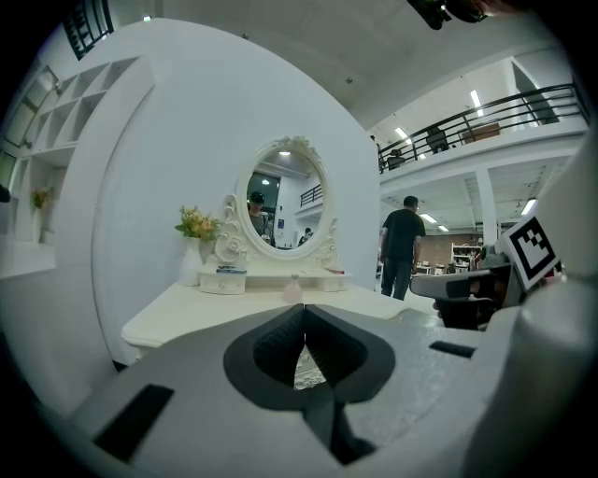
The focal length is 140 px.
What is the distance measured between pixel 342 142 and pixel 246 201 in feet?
2.730

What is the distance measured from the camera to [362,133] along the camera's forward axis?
1038 millimetres

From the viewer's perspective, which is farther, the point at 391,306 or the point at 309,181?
the point at 309,181

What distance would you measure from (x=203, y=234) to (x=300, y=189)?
1.778 ft

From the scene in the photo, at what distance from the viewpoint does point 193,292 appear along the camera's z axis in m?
0.429

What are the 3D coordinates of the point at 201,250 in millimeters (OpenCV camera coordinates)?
(-430, 57, 538)

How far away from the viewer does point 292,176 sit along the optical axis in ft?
2.464

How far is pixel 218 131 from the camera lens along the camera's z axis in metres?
0.555

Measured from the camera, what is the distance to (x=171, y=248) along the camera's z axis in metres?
0.493

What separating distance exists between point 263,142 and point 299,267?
0.699 meters

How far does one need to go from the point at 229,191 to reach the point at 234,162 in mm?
151

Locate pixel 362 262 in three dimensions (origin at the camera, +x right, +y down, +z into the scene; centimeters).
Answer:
(44.7, 18.4, 96.9)

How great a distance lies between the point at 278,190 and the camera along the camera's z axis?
71.9cm

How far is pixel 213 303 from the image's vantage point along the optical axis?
392 millimetres

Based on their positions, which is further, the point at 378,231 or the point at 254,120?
the point at 378,231

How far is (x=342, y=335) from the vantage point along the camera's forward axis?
6.6cm

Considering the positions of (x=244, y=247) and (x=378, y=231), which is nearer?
(x=244, y=247)

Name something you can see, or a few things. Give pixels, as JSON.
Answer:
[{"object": "railed mezzanine", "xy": [523, 105]}]
